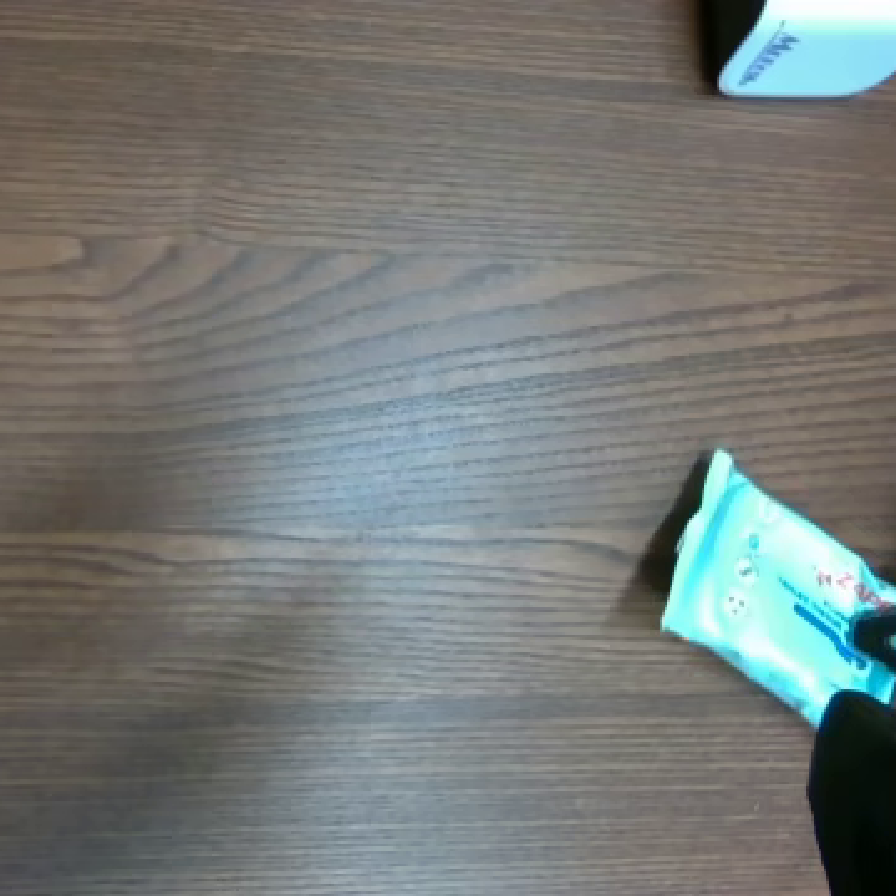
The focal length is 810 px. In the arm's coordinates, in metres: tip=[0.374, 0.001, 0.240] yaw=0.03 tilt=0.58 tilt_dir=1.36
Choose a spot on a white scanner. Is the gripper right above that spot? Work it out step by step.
White scanner: pixel (800, 48)
Spot straight below the gripper: (282, 595)
Gap right in the image ≈ 0.221 m
Gap up in the image ≈ 0.240 m
Image right, in the arm's axes = (cos(yaw), sin(yaw)) = (cos(0.03), sin(0.03)) = (1.000, 0.030)
Image up, in the arm's axes = (-sin(yaw), cos(yaw)) = (-0.030, 1.000)
Move = gap right × image right + gap up × image up = 0.221 × (1.000, 0.030) + 0.240 × (-0.030, 1.000) = (0.214, 0.247) m
New position = tip + move = (0.374, 0.001) + (0.214, 0.247) = (0.588, 0.248) m
Distance to move = √(0.214² + 0.247²) = 0.327 m
Lined up (within 0.02 m)? 0.327 ≥ 0.02, so no
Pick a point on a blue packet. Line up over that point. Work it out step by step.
Blue packet: pixel (772, 593)
Spot straight below the gripper: (282, 595)
Gap right in the image ≈ 0.207 m
Gap up in the image ≈ 0.001 m
Image right, in the arm's axes = (cos(yaw), sin(yaw)) = (cos(0.03), sin(0.03)) = (1.000, 0.030)
Image up, in the arm's axes = (-sin(yaw), cos(yaw)) = (-0.030, 1.000)
Move = gap right × image right + gap up × image up = 0.207 × (1.000, 0.030) + 0.001 × (-0.030, 1.000) = (0.207, 0.007) m
New position = tip + move = (0.374, 0.001) + (0.207, 0.007) = (0.581, 0.008) m
Distance to move = √(0.207² + 0.007²) = 0.207 m
Already lined up (within 0.02 m)? 0.207 ≥ 0.02, so no
